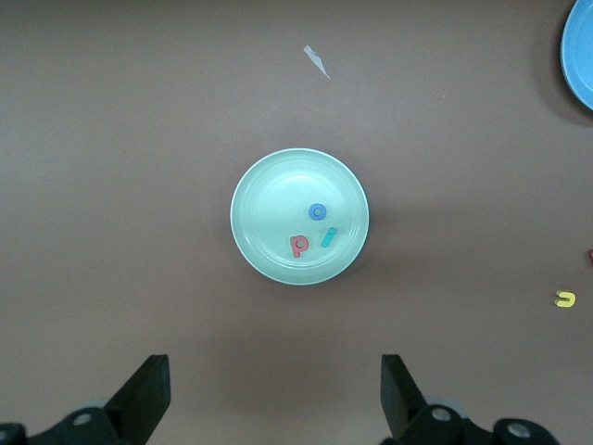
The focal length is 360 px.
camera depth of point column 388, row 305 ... 551 mm
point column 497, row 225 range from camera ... 518 mm
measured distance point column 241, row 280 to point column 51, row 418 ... 436 mm
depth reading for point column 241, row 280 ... 558 mm
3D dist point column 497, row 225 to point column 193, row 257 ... 456 mm
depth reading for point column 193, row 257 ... 556 mm
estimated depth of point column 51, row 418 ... 628 mm
